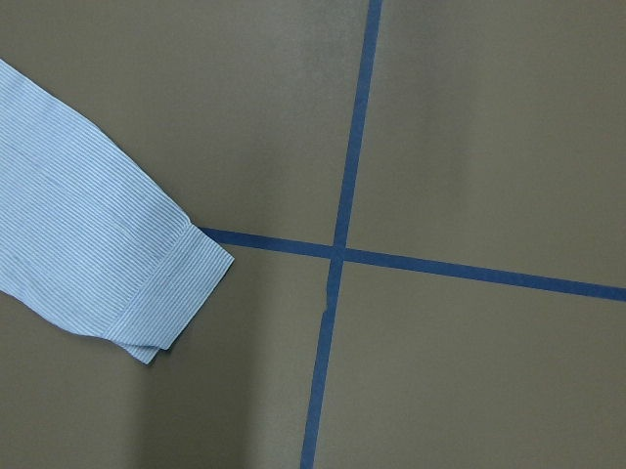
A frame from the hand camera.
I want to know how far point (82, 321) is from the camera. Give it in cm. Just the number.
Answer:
33.8
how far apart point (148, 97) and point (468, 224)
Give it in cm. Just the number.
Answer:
26.7
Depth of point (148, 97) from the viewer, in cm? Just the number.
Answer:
35.1
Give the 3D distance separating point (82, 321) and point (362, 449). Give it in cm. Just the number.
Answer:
23.3
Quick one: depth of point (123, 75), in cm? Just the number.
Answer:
35.1
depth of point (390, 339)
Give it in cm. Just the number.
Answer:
35.0
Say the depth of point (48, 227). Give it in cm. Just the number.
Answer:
34.8
